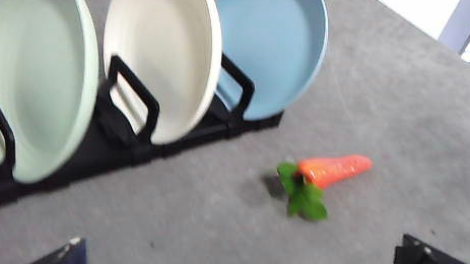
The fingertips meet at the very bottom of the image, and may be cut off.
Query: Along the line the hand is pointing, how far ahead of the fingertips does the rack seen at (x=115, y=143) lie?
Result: 38.9 centimeters
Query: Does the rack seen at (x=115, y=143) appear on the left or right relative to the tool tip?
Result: Left
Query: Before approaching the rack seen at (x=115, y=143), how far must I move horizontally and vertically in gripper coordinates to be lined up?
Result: Left 14.8 centimeters and down 9.8 centimeters
